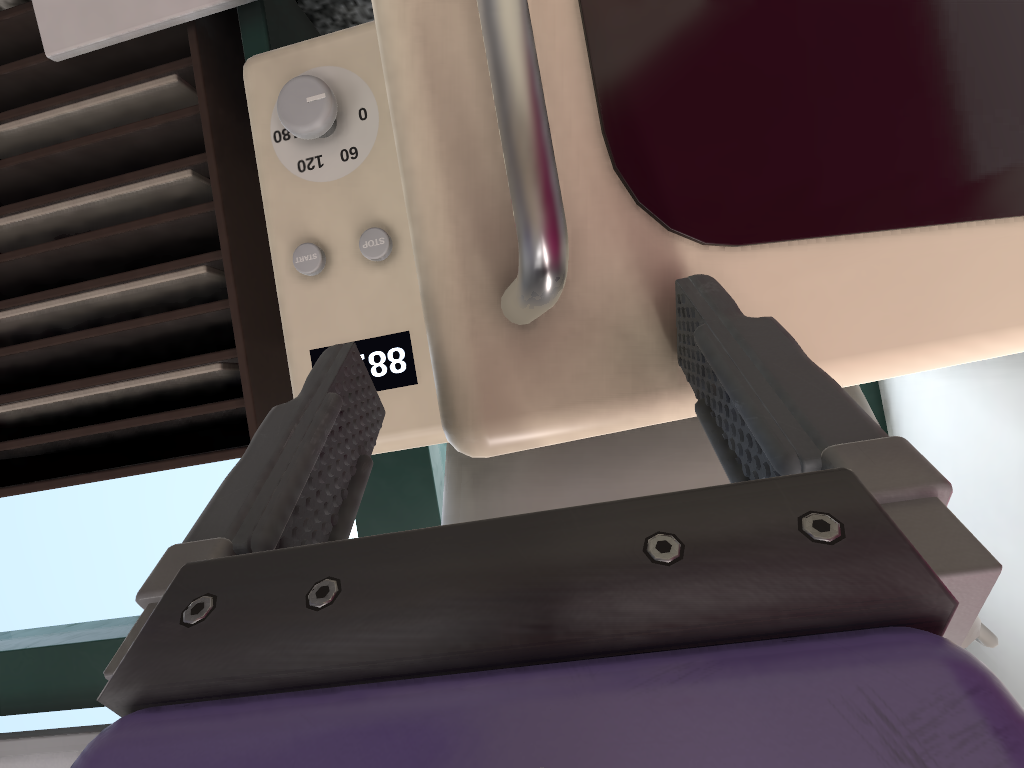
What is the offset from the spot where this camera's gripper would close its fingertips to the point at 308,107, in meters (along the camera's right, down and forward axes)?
(-0.108, -0.134, 0.107)

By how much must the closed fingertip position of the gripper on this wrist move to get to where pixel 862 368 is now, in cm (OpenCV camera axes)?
(12.0, 0.5, 2.1)

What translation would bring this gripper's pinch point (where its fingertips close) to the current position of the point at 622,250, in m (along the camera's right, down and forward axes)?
(0.032, -0.031, 0.001)

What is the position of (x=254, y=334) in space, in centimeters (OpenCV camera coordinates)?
(-17.6, -3.4, 34.1)

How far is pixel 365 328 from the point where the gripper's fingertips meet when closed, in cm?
15.3

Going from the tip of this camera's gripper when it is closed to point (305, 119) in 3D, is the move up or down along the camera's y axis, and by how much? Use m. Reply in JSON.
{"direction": "up", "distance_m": 0.128}

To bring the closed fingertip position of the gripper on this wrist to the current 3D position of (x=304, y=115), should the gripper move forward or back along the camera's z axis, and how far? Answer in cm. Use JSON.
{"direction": "forward", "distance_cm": 10.7}

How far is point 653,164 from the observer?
0.513 ft

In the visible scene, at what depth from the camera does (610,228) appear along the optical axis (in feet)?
0.50

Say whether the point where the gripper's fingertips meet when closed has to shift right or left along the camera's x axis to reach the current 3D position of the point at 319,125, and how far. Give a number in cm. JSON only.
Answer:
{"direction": "left", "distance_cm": 10.3}

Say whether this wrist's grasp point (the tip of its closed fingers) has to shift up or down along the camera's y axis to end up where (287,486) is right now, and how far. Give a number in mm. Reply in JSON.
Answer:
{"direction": "down", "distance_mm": 31}

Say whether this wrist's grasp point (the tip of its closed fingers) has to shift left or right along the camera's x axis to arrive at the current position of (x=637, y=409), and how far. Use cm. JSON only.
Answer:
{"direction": "right", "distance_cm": 3.7}

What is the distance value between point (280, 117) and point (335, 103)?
30mm

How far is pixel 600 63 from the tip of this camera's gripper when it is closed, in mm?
93

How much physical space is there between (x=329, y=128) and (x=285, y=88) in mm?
29

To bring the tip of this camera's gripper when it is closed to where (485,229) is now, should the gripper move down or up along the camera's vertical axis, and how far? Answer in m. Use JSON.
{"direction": "up", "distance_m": 0.035}

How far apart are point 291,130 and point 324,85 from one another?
0.095 ft

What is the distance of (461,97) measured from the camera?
0.14 m

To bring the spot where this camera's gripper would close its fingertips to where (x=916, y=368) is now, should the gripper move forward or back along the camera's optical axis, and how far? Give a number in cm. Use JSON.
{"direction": "forward", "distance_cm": 3.1}

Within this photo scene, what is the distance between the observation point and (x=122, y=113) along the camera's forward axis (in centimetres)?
36.9
